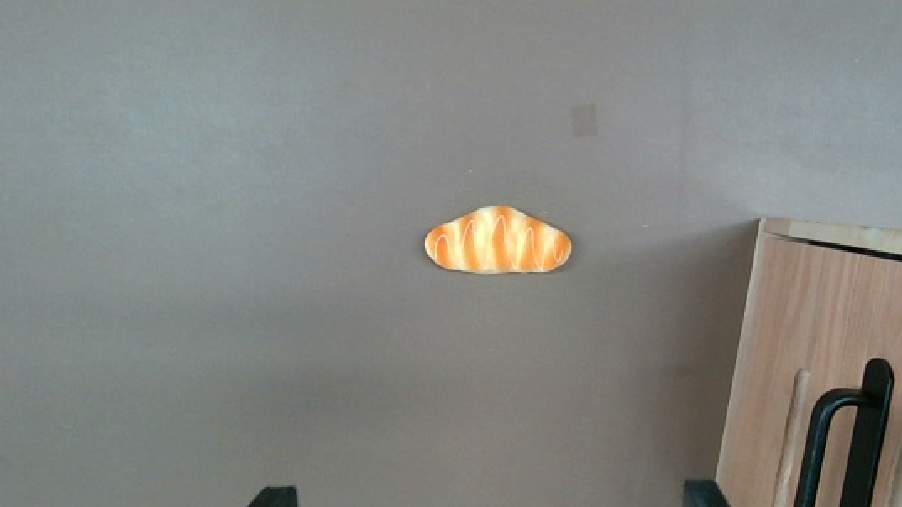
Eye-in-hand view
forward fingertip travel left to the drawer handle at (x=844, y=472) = 22 centimetres.
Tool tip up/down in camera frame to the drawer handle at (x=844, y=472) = Down.
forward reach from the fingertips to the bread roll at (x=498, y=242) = 44 centimetres.
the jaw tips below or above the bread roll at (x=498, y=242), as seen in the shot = Below.
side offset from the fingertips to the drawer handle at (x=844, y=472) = Right by 20 centimetres.
